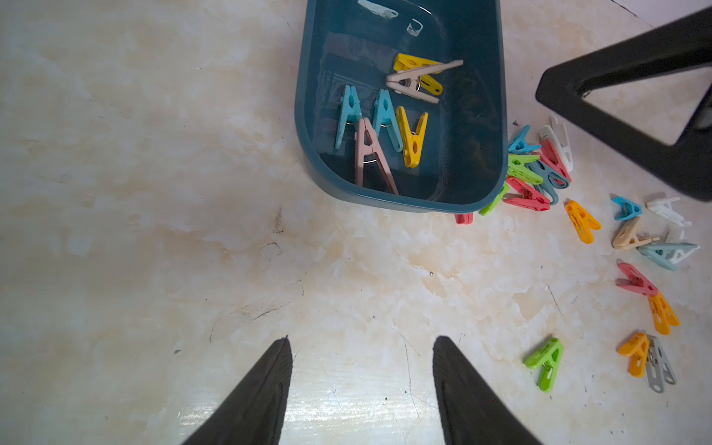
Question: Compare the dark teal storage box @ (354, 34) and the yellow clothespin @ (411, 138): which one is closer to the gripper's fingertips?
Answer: the yellow clothespin

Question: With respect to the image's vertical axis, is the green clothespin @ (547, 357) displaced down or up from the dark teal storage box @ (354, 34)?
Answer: down

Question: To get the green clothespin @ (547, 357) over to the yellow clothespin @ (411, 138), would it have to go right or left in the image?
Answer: left

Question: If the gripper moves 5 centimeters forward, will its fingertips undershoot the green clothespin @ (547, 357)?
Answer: yes

